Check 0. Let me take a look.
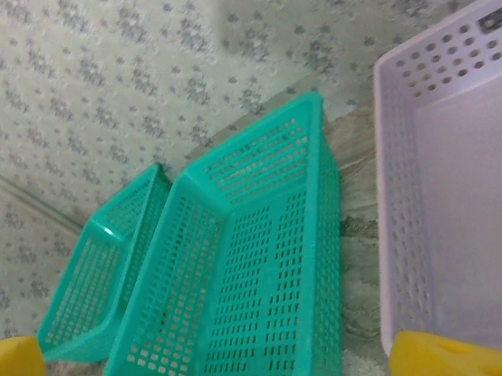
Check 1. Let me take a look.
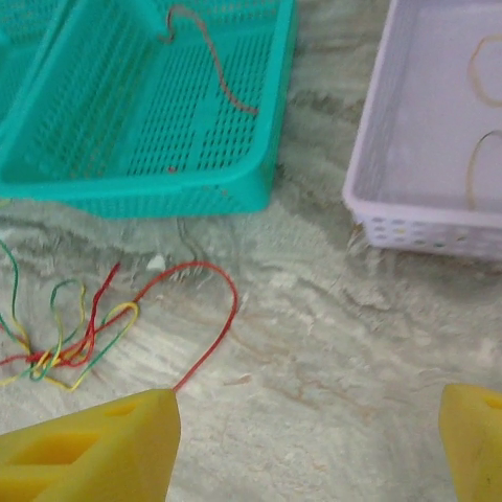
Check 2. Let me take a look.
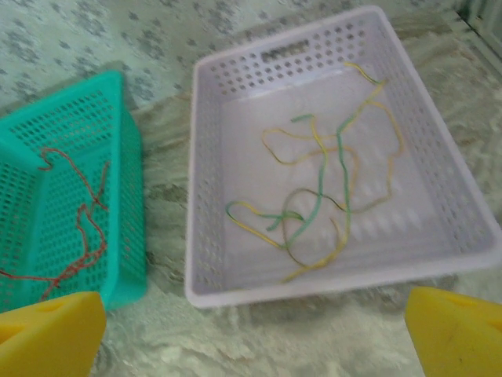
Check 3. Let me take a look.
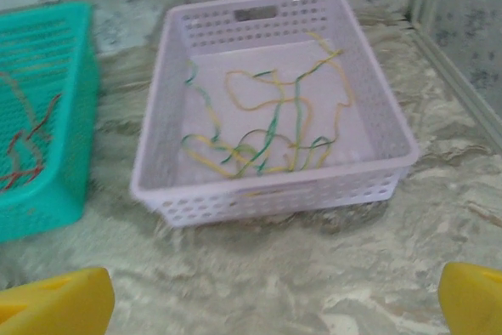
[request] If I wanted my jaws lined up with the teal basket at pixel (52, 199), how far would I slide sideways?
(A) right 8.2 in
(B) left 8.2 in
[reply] (B) left 8.2 in
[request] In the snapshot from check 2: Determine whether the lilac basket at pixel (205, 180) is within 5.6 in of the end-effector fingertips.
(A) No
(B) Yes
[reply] (A) No
